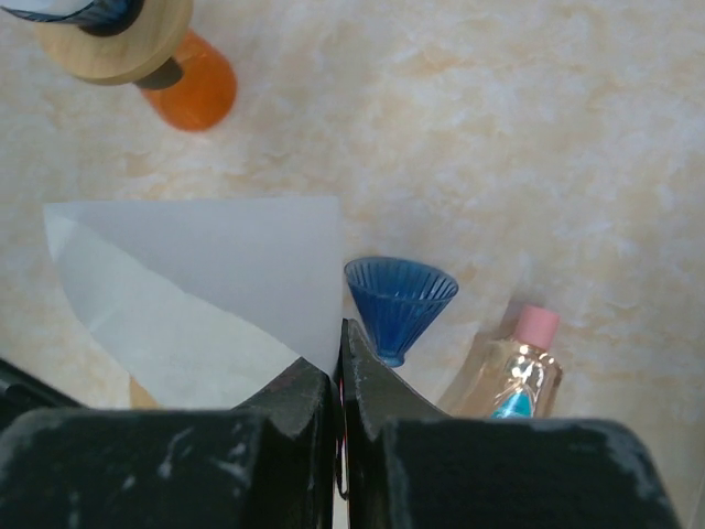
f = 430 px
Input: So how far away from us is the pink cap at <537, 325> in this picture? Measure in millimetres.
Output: approximately 350 millimetres
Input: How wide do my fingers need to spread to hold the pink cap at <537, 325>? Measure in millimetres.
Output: approximately 29 millimetres
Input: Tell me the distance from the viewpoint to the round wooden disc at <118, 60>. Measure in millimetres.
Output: approximately 299 millimetres
